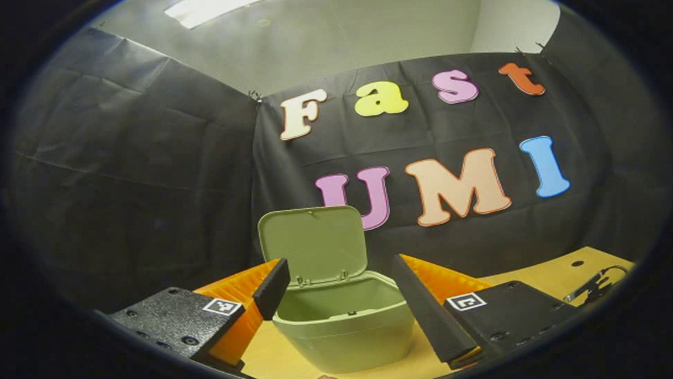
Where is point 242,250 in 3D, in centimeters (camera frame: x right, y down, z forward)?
(-40.7, 30.4, 85.9)

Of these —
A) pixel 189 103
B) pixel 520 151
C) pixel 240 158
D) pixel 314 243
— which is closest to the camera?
pixel 314 243

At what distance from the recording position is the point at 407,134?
0.801m

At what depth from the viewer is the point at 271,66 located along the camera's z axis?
4.839ft

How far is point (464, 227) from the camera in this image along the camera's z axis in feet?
2.204

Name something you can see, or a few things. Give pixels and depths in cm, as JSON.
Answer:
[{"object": "lid", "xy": [314, 243], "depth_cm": 39.3}, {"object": "bin", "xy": [345, 326], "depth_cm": 21.6}]

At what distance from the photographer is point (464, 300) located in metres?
0.070

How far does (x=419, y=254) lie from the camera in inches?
29.10

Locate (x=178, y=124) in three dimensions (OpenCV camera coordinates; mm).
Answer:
(-625, -271, 662)

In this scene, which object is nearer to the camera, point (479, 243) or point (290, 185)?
point (479, 243)

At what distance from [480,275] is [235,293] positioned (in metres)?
0.861

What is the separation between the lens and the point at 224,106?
0.942m

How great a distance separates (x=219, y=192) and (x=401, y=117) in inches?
32.78

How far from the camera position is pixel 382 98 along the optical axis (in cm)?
89.6

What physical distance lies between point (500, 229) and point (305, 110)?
1.075 m

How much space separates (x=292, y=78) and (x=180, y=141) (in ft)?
4.020

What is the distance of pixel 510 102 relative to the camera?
628 mm

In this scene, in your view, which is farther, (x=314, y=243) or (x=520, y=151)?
(x=520, y=151)
